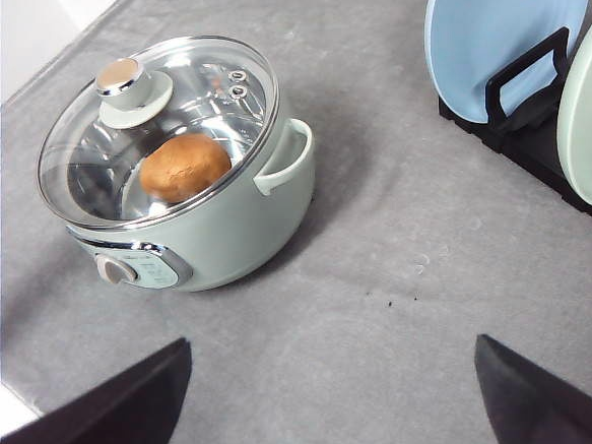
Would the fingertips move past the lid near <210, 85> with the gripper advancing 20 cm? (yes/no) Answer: No.
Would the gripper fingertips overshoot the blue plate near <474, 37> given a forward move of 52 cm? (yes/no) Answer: Yes.
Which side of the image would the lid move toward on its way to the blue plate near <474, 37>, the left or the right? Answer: Right.
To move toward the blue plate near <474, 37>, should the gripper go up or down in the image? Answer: Up.
